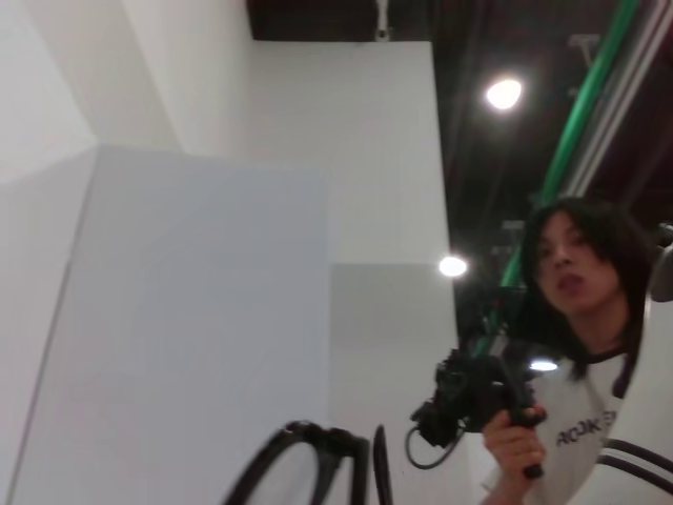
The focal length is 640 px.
**What depth would a depth sensor at the camera report for point (344, 149)? (Unit: meters) Digits only.**
2.37

**In this picture, how far from the camera is point (379, 371)? (Unit: meters) Digits only.**
1.90

**Estimate how far from the lens point (292, 28) is. (Unit: meters) Digits only.**
2.74

**Determine the additional camera distance of point (230, 108) over point (28, 56). (Unit: meters) Digits only.**
1.36

**Looking at this photo, what's the depth of point (243, 402)? (Unit: meters) Digits only.**
0.85

